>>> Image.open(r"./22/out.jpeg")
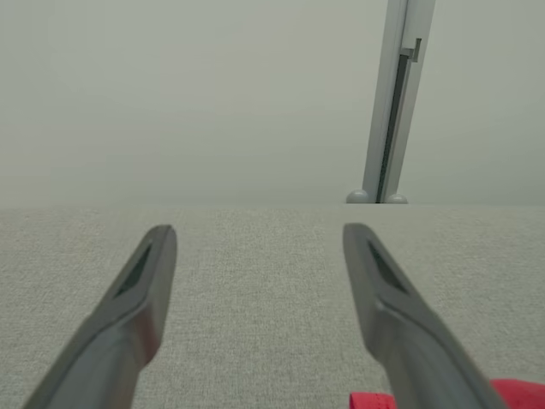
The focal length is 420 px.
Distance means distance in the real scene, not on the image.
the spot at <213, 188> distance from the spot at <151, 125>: 15.5 cm
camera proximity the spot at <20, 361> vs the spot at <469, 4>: the spot at <20, 361>
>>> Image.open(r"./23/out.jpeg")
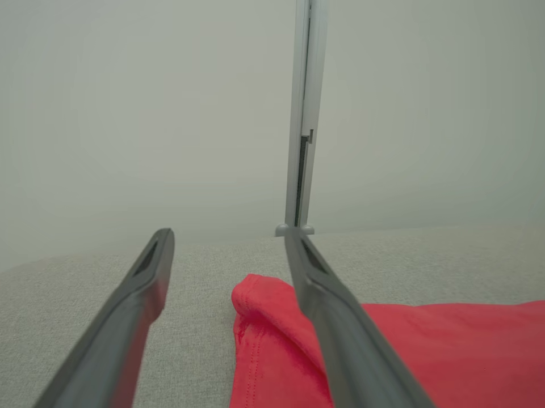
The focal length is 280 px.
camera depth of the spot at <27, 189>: 63.1 cm
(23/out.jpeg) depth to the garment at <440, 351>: 23.5 cm
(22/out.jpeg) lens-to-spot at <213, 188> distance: 76.6 cm
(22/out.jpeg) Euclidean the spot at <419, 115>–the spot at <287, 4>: 28.1 cm
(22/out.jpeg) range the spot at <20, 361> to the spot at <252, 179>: 54.9 cm
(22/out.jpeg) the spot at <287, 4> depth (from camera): 63.6 cm
